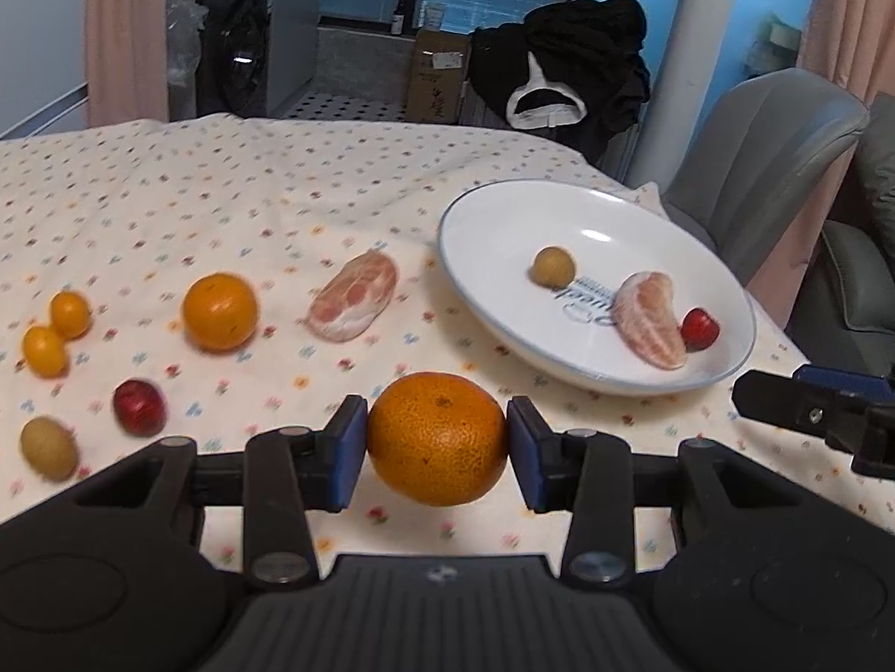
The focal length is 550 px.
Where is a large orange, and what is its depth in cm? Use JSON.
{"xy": [435, 429], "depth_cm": 13.6}
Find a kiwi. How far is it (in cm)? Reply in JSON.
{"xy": [50, 452], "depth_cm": 17.3}
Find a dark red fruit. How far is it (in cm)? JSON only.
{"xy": [139, 406], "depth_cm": 20.5}
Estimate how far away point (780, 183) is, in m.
0.842
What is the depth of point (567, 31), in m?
1.140
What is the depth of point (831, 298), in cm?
107.3
